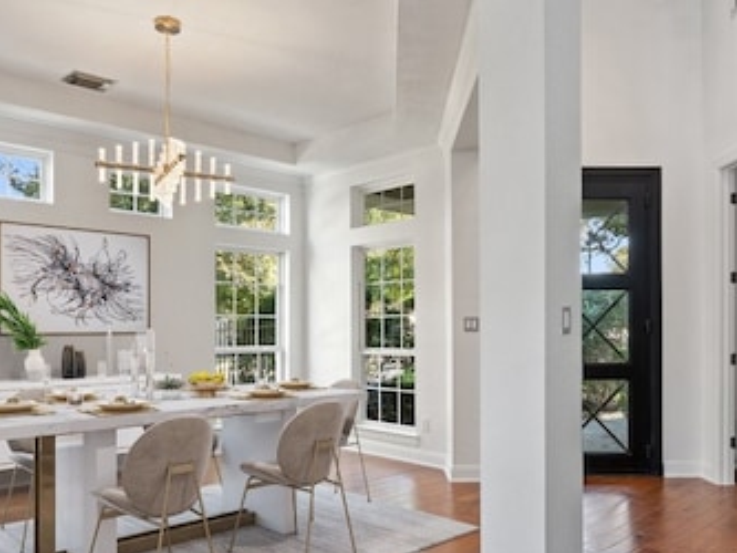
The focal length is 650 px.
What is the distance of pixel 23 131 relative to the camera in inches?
209

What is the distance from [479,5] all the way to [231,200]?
14.3 feet

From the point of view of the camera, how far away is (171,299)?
6082 millimetres

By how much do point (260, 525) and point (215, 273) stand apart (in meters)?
3.17

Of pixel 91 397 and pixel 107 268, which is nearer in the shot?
pixel 91 397

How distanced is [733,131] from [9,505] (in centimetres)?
550

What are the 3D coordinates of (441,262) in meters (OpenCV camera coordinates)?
(0.66, -0.11, 5.87)

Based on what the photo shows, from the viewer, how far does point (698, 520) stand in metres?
3.73

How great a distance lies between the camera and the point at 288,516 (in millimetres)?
3687

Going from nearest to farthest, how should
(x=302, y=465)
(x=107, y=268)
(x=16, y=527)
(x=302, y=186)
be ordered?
(x=302, y=465) < (x=16, y=527) < (x=107, y=268) < (x=302, y=186)

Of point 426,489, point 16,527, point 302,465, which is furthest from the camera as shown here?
point 426,489

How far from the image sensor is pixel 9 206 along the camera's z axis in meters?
5.21

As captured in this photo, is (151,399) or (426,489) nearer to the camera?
(151,399)

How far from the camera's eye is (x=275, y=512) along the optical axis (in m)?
3.74

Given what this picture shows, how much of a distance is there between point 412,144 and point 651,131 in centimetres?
199

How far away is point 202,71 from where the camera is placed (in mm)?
4985

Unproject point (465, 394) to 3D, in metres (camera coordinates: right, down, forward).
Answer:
(0.79, 0.97, 5.18)

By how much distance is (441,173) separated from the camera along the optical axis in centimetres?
592

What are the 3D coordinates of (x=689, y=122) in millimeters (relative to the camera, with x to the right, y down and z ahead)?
(2435, -1148, 5002)

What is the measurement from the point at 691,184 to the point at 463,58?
216 cm

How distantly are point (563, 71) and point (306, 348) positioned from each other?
4948 mm

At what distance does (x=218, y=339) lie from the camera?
6.51m

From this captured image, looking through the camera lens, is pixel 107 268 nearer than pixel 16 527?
No
